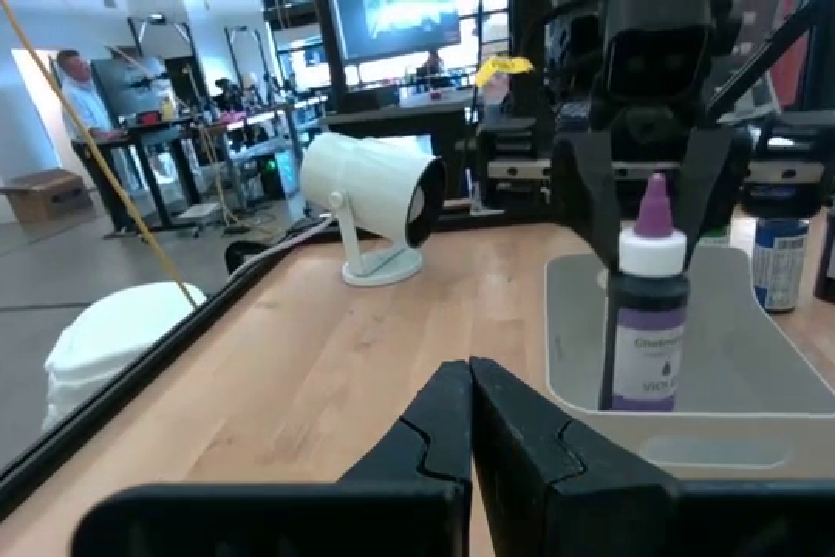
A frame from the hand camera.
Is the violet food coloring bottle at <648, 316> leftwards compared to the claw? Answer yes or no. No.
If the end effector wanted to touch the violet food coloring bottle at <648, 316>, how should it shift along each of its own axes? 91 mm right, 32 mm down and 104 mm forward.
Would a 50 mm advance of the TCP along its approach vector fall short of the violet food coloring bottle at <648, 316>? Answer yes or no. Yes.
